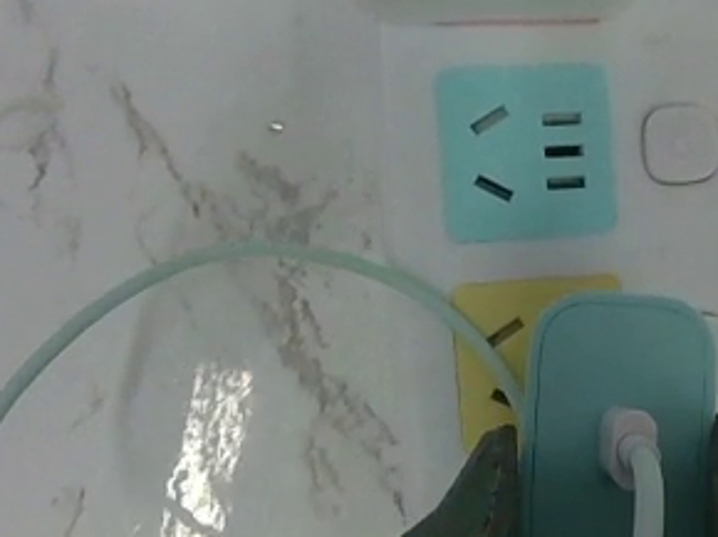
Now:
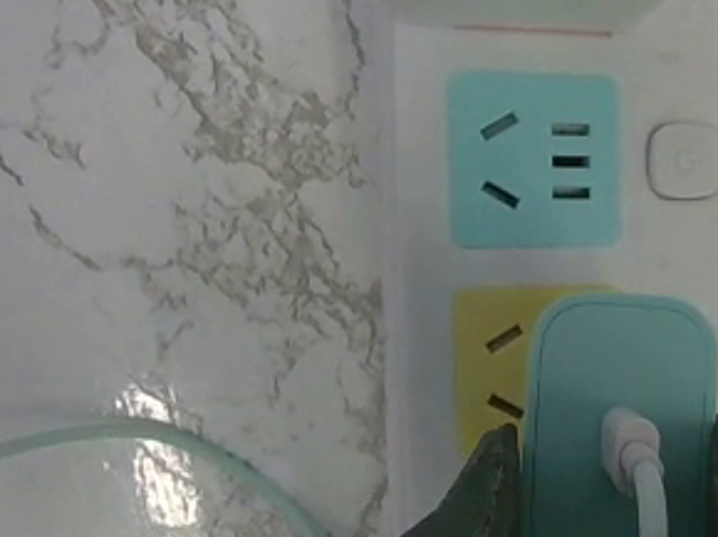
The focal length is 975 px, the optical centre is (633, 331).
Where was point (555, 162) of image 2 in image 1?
moved
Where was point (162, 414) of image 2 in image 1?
out of view
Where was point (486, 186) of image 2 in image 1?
moved
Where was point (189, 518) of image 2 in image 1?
out of view
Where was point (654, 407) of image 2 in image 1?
moved
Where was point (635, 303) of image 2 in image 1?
moved
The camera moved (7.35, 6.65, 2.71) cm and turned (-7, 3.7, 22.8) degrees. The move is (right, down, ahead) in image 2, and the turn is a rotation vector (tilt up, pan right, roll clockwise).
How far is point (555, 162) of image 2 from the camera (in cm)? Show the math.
Same point in image 1: it moved, so can't triangulate
Depth ≈ 19.3 cm
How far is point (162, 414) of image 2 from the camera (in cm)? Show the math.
Same point in image 1: out of view, so can't triangulate
Depth ≈ 20.3 cm
